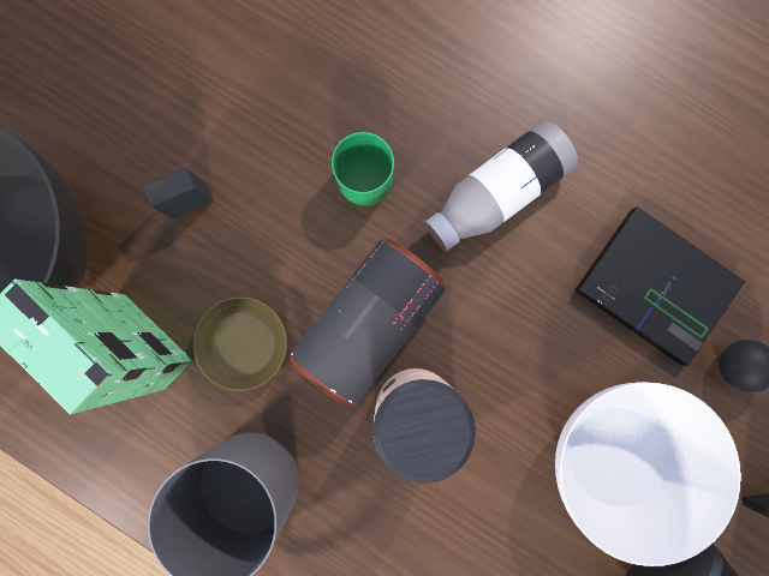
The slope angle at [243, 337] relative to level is 0°.
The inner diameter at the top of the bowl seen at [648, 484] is 0.129 m.
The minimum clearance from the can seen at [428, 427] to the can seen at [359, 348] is 0.008 m.
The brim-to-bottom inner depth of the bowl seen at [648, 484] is 0.059 m.
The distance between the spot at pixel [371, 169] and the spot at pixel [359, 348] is 0.163 m.
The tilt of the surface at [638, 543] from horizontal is 70°.
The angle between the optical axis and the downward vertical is 4°.
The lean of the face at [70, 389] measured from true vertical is 90°.
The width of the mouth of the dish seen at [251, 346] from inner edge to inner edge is 0.074 m.
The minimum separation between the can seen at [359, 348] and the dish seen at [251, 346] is 0.010 m.
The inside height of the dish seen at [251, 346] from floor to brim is 0.013 m.
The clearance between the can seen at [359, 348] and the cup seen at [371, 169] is 0.036 m.
